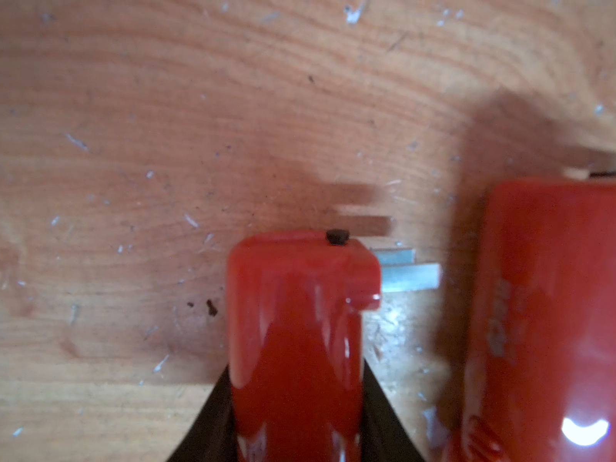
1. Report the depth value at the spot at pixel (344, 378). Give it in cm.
~6.2cm
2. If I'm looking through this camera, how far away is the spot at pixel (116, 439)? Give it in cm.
~10.0cm
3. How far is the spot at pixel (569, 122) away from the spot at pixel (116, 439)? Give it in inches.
~7.4in
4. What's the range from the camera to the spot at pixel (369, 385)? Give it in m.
~0.072m
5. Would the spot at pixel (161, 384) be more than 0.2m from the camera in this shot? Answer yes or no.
no
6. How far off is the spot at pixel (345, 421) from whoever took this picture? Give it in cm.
~6.5cm
